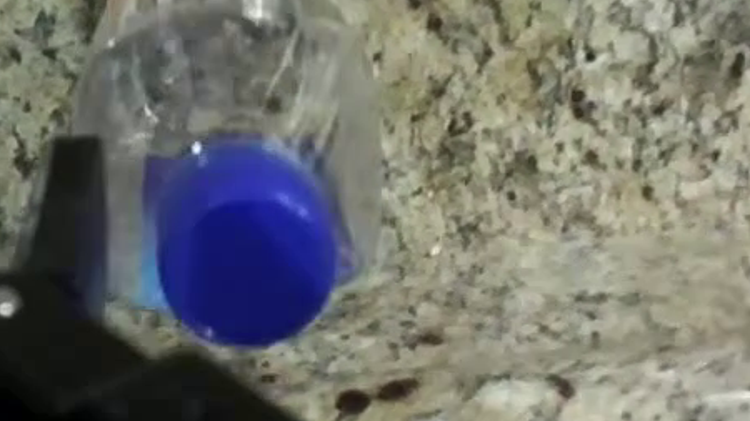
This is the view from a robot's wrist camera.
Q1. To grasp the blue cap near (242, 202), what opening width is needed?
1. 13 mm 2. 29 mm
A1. 2

